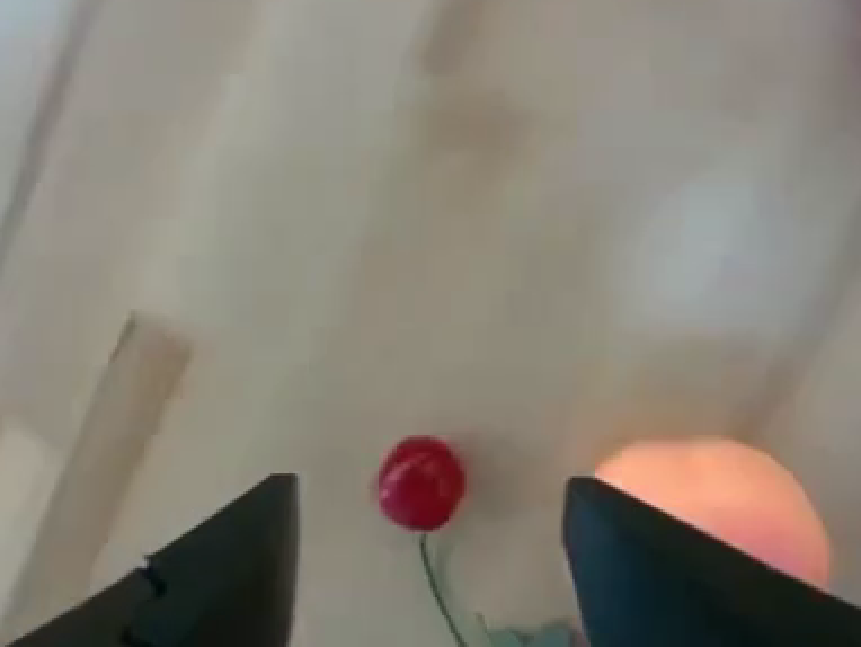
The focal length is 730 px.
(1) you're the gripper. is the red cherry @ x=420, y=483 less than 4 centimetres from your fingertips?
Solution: no
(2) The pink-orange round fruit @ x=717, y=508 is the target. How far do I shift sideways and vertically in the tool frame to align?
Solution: To center the pink-orange round fruit @ x=717, y=508 on the tool axis, the gripper moves 6.5 centimetres right and 2.4 centimetres down.
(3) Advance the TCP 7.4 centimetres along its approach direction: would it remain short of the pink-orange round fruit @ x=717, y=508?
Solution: no
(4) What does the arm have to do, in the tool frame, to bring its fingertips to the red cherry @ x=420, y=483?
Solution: In the end effector's frame, the offset from the fingertips to the red cherry @ x=420, y=483 is 0.3 centimetres right, 3.4 centimetres down and 7.0 centimetres forward.
